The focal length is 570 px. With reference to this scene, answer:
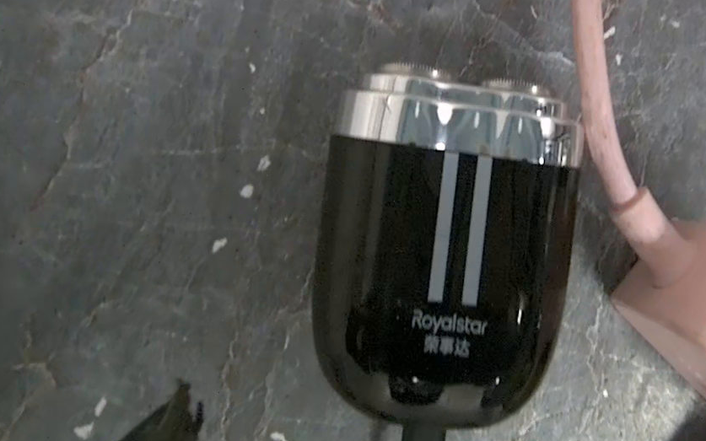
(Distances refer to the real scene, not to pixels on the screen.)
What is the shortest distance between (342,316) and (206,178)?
0.05 meters

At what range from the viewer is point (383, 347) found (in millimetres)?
109

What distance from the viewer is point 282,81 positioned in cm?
14.1

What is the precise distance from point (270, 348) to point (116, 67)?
7.1cm

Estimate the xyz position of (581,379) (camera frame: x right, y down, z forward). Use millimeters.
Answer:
(59, 38, 144)

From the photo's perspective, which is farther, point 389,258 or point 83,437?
point 83,437

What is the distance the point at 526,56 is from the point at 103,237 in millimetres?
108

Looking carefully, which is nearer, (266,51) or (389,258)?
(389,258)

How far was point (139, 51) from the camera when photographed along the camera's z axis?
5.58 inches

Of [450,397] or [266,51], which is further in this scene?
[266,51]

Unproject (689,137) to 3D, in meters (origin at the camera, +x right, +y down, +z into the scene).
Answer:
(0.090, -0.020, 0.137)

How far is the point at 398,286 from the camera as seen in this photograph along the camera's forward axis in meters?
0.11

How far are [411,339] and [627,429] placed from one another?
7.7cm

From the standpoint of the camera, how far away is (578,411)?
14.5cm

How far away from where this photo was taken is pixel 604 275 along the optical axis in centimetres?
14.1

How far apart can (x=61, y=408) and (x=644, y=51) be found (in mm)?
161

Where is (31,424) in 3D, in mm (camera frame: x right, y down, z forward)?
(-67, 40, 151)

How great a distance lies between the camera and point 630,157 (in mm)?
138

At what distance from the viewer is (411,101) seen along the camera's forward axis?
105 mm

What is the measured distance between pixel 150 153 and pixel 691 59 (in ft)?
0.46

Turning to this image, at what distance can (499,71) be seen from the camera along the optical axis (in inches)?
5.42
